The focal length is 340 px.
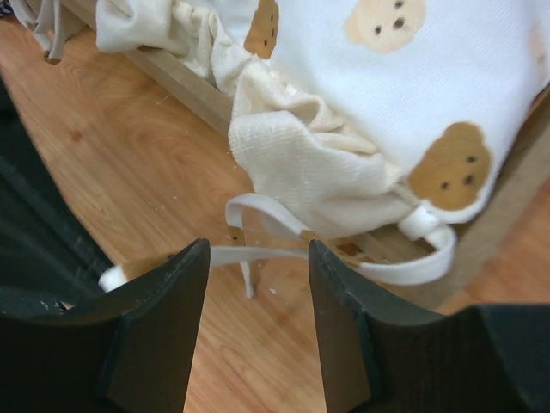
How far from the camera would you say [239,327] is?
0.935ft

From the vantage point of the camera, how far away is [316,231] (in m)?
0.172

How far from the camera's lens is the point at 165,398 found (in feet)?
0.295

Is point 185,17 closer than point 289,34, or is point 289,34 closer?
point 289,34

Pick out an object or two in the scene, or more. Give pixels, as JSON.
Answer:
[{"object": "white tie", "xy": [275, 253]}]

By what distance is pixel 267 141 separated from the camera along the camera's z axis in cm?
16.6

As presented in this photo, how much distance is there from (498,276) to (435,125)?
0.680 ft

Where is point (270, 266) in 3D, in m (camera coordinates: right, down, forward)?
(-0.002, 0.056, 0.302)

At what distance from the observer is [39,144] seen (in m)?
0.365

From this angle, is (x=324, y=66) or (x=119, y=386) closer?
(x=119, y=386)

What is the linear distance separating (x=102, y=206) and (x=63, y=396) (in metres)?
0.315

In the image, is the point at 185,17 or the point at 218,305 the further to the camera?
the point at 218,305

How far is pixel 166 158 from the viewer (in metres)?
0.349

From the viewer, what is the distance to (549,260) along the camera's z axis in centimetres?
28.8

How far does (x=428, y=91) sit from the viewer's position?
0.506 ft

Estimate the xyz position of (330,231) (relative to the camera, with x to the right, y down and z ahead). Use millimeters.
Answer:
(29, 14, 168)

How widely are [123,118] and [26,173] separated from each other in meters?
0.270

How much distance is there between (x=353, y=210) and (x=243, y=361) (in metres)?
0.184
